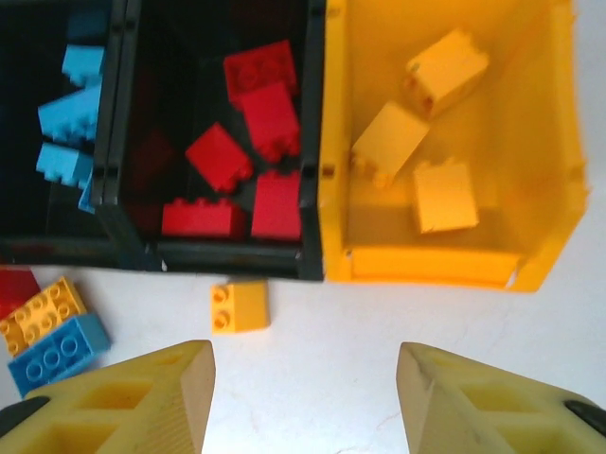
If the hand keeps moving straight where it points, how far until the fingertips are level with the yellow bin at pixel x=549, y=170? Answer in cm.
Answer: Approximately 10.7 centimetres
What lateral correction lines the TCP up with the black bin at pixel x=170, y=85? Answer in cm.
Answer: Left by 9.3 centimetres
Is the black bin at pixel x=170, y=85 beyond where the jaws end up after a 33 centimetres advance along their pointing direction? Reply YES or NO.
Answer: NO
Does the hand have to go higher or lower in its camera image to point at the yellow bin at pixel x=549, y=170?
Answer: Up
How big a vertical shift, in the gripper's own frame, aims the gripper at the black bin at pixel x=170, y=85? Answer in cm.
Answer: Up by 4.5 centimetres
